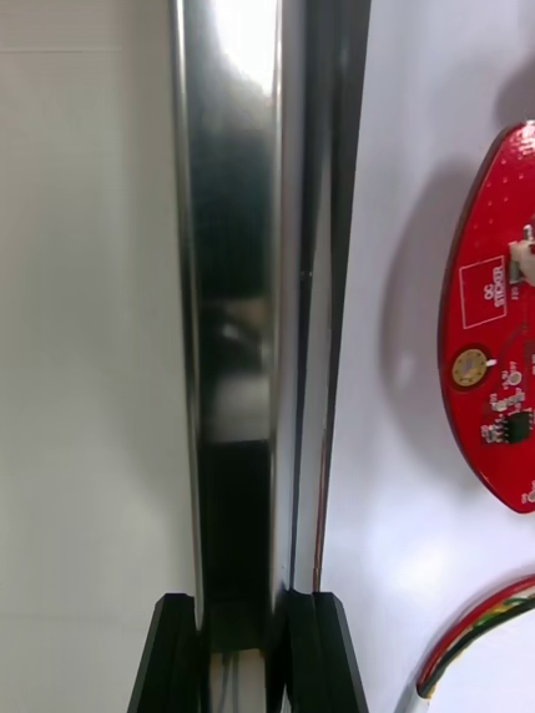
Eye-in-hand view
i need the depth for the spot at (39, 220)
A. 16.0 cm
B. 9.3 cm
B
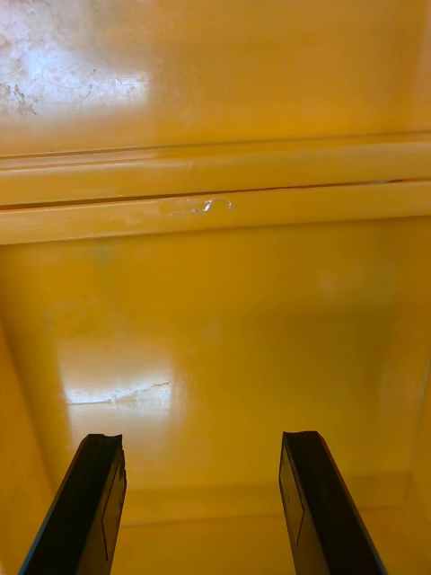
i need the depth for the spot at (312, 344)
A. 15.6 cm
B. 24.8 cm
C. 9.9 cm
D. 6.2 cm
B
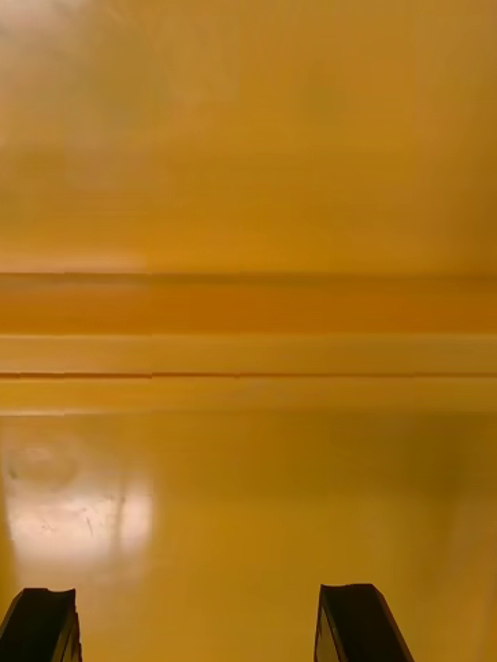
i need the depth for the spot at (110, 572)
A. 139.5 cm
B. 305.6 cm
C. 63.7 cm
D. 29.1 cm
D
